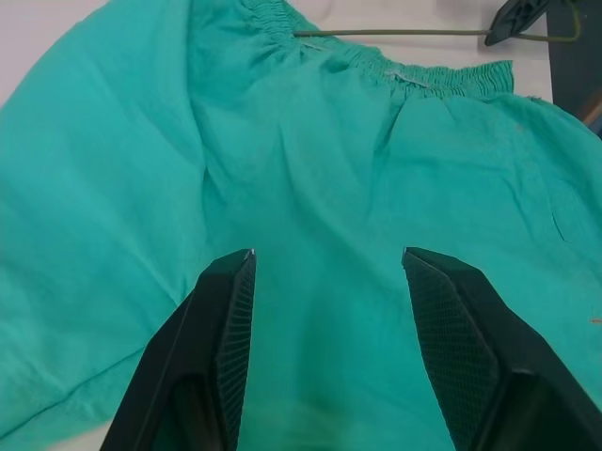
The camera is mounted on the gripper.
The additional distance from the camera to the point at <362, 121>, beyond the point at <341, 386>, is 64mm.
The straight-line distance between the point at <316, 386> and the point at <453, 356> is 108mm.
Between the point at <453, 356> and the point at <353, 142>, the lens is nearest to the point at <453, 356>.
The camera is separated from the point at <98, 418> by 152mm.
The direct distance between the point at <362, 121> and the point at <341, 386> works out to 155mm.
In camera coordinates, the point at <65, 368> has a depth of 156mm.
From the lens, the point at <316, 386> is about 168mm away.
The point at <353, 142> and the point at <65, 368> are 185mm apart.
